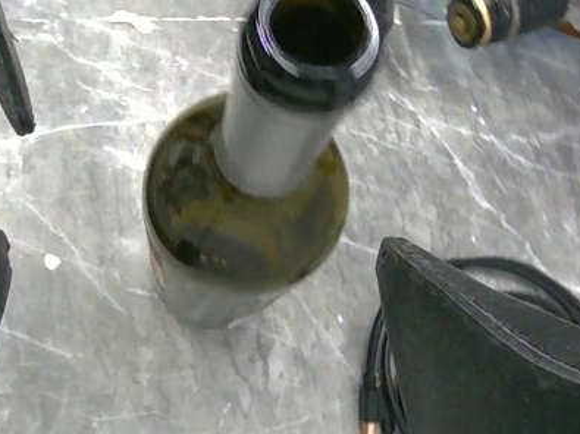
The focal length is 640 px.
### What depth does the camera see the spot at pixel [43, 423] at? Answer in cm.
It's 36.0 cm away.

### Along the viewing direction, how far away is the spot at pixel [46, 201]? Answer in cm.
I'd say 39.0 cm.

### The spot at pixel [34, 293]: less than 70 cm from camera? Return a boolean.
true

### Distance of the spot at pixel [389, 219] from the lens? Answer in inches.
Its depth is about 17.0 in.

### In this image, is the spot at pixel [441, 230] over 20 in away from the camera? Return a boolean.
false

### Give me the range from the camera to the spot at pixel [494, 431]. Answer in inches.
3.7 in.

